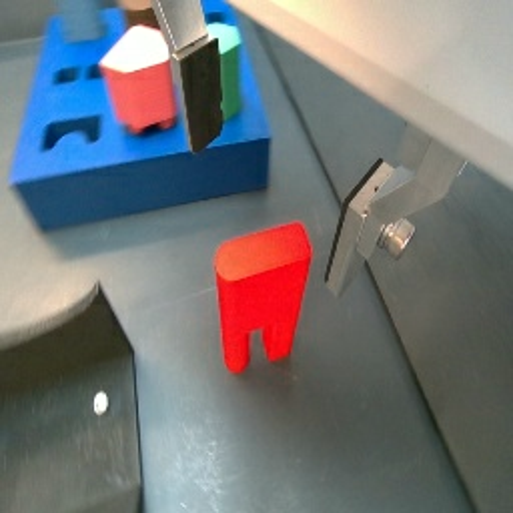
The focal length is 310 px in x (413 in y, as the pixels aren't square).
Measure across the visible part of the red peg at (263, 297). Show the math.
True size ≈ 5.0 cm
Opposite edges: (218, 302), (302, 293)
Size in the image = √((302 − 218)² + (302 − 293)²) = 84 px
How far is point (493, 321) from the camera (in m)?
0.206
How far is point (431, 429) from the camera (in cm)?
22.6
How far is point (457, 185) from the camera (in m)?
0.236
